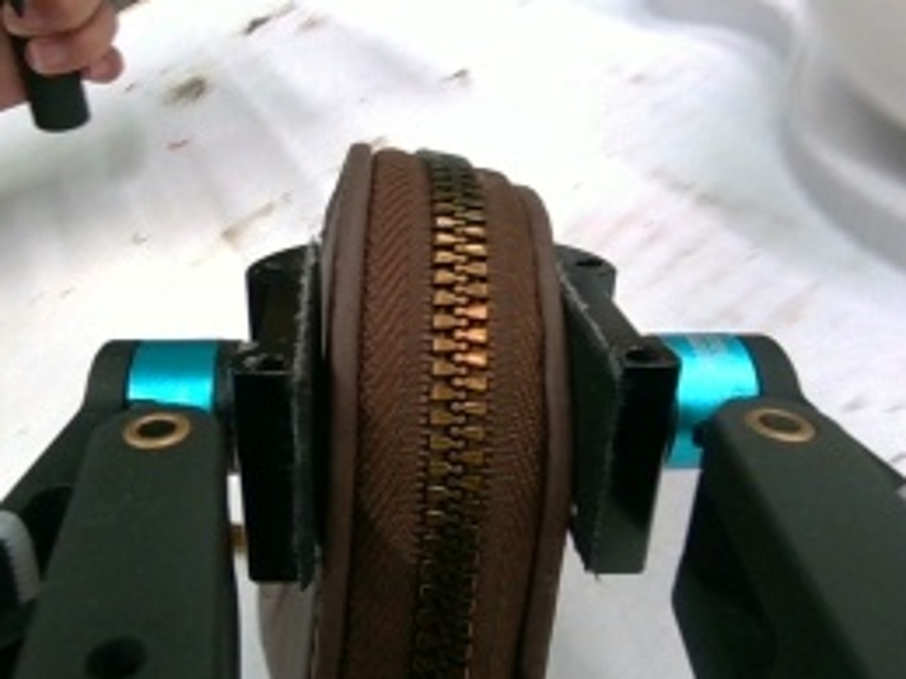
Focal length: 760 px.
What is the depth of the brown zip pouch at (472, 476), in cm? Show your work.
True size ~ 2.8 cm
Endpoints: (331, 454), (569, 492)
Apparent size = sqrt((569 - 331)**2 + (492 - 454)**2) = 241 px
Distance = focal length * true size / apparent size = 760 * 2.8 / 241 = 8.8 cm
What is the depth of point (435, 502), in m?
0.086
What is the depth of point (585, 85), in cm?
28.1
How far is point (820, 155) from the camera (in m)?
0.200
